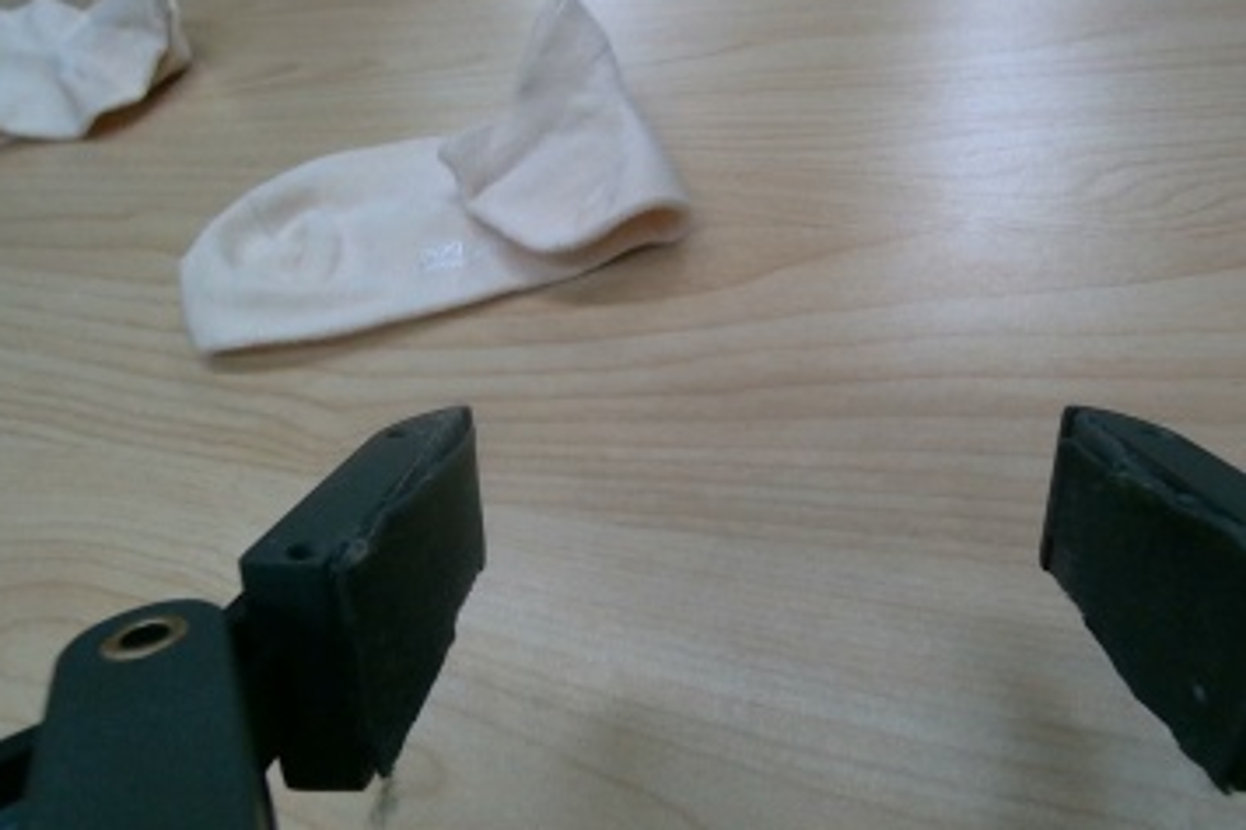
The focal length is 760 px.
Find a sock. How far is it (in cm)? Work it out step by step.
Pixel: (400, 229)
Edge pixels: (189, 331), (633, 109)
Size in pixels = sqrt((633 - 189)**2 + (331 - 109)**2) = 496 px
Actual size ~ 12.9 cm
Depth = focal length * actual size / size in pixels = 760 * 12.9 / 496 = 19.8 cm
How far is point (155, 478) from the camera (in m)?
0.166
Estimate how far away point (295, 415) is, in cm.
17.1
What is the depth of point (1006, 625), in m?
0.117
